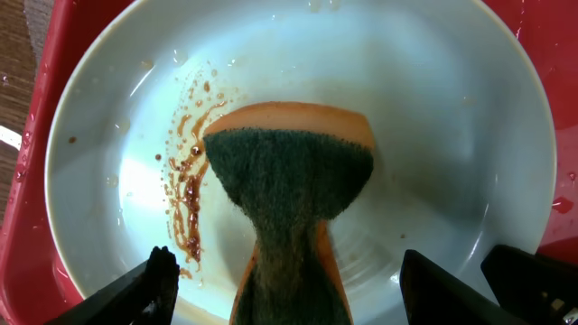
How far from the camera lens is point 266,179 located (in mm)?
90

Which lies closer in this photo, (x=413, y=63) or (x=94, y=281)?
(x=413, y=63)

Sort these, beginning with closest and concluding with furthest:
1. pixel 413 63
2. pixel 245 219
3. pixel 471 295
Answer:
pixel 471 295
pixel 413 63
pixel 245 219

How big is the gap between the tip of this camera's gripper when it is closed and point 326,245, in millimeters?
38

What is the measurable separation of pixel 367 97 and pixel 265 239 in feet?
0.216

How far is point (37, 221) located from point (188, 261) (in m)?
0.062

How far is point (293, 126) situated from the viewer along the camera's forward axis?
0.100m

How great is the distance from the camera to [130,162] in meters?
0.120

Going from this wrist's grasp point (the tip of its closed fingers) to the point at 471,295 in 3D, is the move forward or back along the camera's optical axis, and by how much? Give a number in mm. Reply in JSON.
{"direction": "back", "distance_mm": 31}

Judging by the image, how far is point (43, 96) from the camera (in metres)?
0.095

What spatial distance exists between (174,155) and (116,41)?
0.045 meters

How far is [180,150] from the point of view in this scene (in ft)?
0.389

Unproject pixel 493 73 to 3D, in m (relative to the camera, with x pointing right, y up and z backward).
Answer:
(0.074, 0.033, -0.106)

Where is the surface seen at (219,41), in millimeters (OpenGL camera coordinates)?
(-25, 44, -106)

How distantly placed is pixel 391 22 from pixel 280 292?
0.101 meters

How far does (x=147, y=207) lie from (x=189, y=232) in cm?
2.1

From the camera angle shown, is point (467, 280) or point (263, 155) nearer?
point (263, 155)

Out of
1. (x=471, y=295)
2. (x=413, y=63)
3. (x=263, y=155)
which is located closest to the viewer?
(x=471, y=295)

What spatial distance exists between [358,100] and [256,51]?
0.043 metres

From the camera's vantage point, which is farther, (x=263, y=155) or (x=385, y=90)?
(x=385, y=90)

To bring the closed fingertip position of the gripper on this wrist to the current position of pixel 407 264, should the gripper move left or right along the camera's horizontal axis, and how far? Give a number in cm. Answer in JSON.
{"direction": "right", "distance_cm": 3.7}

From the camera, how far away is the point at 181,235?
13.2cm

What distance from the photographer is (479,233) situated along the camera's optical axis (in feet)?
0.434

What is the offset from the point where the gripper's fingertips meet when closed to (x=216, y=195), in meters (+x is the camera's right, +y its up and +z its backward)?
(-0.030, 0.020, -0.030)

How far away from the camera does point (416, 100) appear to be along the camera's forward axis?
11.4 cm

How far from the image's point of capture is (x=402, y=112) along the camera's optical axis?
0.379 ft

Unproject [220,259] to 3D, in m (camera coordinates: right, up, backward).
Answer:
(-0.032, -0.045, -0.136)
